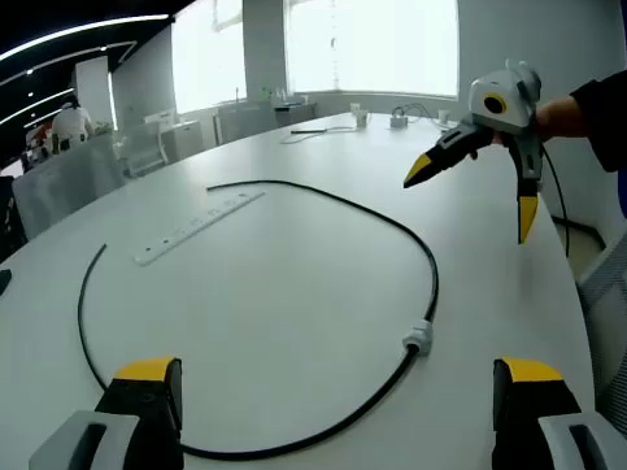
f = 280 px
Query: How far does the camera sit from the white table at [281, 304]? Answer in a sentence.
Result: I'd say 285 mm.
Query: Guess how far the spot at pixel [196, 34] is from the lens. Tell me briefly.
Result: About 2951 mm.
Query: Check whether the distance from the camera to the spot at pixel [248, 282] is below 800 mm.
Result: Yes.
Query: If you measured from the camera, would the spot at pixel [197, 114] or the spot at pixel [444, 284] be closer? Answer in a sentence.
Result: It looks like the spot at pixel [444, 284] is nearer.
Query: From the white table at [281, 304], how far is the spot at pixel [248, 282]? Tell me briefly.
Result: Roughly 59 mm in a straight line.
